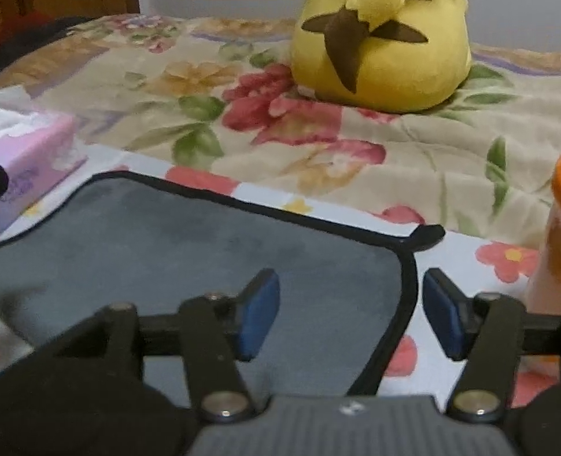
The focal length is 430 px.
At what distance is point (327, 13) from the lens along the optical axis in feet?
1.510

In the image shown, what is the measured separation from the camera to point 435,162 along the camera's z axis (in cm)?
41.7

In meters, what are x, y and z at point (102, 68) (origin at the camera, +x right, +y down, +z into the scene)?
(-0.320, -0.263, 0.666)

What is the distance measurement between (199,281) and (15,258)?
153 mm

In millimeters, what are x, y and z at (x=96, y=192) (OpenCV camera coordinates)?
(-169, -28, 364)

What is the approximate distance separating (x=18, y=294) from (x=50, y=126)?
0.186m

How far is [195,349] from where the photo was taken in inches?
3.03

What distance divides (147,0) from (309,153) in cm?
171.2

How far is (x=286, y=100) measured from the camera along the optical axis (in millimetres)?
510

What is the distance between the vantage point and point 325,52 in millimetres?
470

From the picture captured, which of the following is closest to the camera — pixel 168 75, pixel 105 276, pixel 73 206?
pixel 105 276

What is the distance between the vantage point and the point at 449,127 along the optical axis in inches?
17.81

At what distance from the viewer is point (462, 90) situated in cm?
53.8

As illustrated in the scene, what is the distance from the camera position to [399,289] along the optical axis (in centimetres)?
26.3

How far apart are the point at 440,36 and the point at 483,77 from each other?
164 mm

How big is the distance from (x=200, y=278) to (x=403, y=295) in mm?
132

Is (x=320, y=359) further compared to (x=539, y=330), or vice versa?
(x=320, y=359)

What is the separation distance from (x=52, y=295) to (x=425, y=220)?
1.001ft

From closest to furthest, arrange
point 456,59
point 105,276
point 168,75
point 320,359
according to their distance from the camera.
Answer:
point 320,359 < point 105,276 < point 456,59 < point 168,75

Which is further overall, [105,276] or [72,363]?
[105,276]

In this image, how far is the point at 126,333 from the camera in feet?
0.276

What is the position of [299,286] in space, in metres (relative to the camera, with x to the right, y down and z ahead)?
(0.012, 0.037, 0.274)
